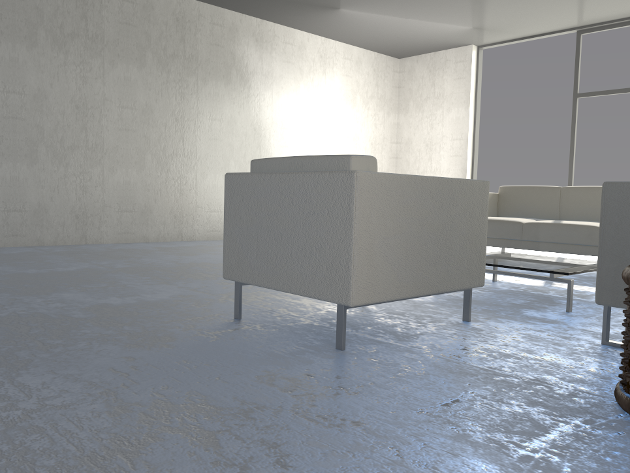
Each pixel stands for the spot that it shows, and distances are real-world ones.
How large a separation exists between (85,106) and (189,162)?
45.8 inches

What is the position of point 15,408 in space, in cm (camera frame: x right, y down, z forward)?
(-69, 40, 134)

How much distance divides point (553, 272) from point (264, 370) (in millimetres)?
1659

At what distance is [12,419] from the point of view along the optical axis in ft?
4.19

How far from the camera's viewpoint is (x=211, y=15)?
6142 millimetres

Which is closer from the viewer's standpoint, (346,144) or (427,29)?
(427,29)

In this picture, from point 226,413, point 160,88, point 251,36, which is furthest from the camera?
point 251,36

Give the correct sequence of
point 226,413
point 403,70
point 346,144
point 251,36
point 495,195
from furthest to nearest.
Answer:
1. point 403,70
2. point 346,144
3. point 251,36
4. point 495,195
5. point 226,413

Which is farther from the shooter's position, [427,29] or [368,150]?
[368,150]

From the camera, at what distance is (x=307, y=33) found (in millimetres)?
7053

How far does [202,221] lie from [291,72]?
2.13m

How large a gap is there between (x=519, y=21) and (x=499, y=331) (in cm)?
515

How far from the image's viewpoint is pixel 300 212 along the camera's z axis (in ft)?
6.66

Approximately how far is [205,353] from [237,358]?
12 cm

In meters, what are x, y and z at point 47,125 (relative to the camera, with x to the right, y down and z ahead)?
(-2.36, -0.97, 5.11)

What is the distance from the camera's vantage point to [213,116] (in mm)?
6243

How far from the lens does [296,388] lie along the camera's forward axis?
153cm

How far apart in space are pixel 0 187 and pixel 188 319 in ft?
11.2

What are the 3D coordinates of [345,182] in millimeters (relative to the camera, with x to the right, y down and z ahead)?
(97, -174, 1865)

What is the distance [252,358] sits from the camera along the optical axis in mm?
1802

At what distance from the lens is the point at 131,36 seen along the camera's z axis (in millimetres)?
5573

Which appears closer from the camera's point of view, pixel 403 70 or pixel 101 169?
pixel 101 169

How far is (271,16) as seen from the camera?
255 inches
